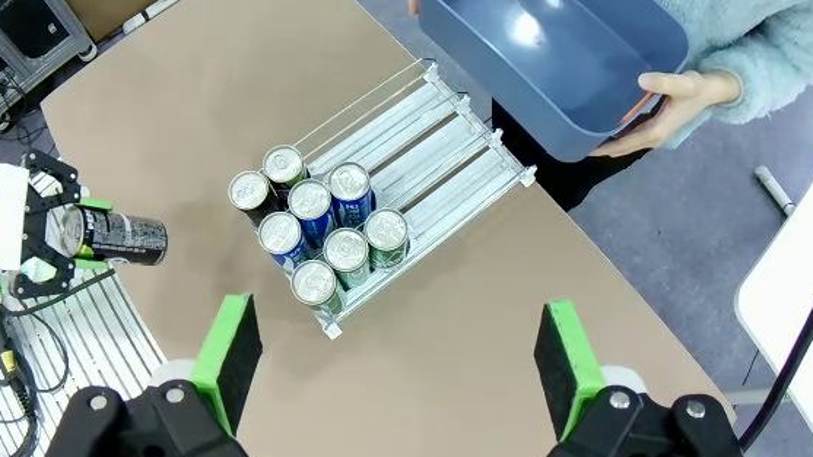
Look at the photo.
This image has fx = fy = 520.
width of the blue can @ (349, 180) (centimetres): 5
the blue can @ (349, 180) → the blue bin @ (540, 19) length (centimetres): 31
